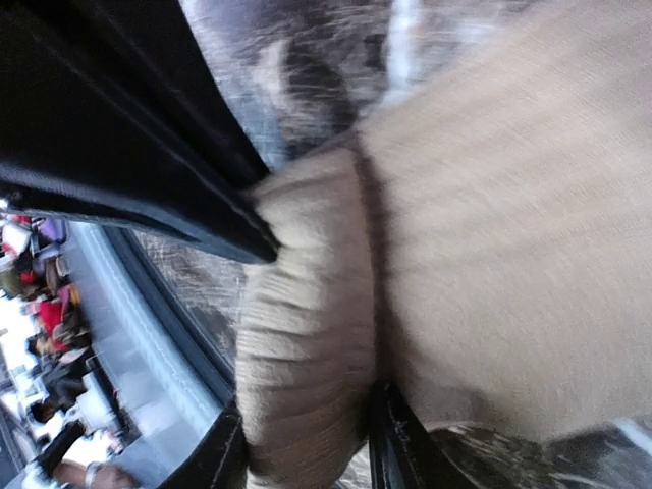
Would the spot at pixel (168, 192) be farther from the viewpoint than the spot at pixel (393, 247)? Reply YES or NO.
NO
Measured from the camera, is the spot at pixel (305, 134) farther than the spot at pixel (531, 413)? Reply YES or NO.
YES
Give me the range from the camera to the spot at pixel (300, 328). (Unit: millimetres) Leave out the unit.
72
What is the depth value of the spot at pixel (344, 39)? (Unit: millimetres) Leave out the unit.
73
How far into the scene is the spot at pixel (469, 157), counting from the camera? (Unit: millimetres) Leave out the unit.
63
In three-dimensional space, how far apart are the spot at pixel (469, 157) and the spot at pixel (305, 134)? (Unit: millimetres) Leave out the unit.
44
